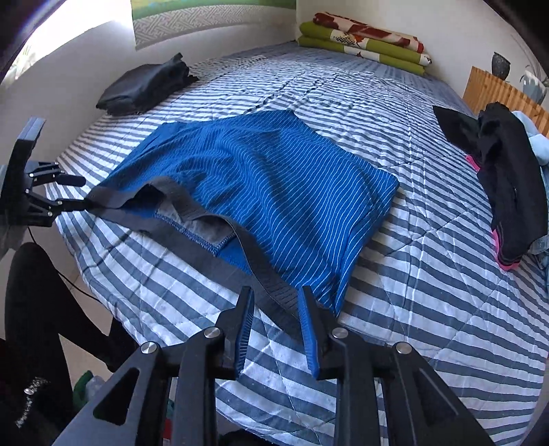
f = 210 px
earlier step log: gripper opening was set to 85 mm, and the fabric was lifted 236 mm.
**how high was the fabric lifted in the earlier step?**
236 mm

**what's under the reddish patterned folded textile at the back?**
green folded or rolled textiles

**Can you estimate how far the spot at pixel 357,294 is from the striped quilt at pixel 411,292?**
approx. 5.4 cm

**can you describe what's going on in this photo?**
a blue apron-like piece of fabric with dark grey straps is spread out while black robot grippers reach in from the bottom and the left. there's a folded dark garment towards the back left and a loose pile of dark clothing on the right. some rolled or folded textiles sit at the far end.

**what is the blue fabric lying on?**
it's lying on a bed with a blue and white striped cover.

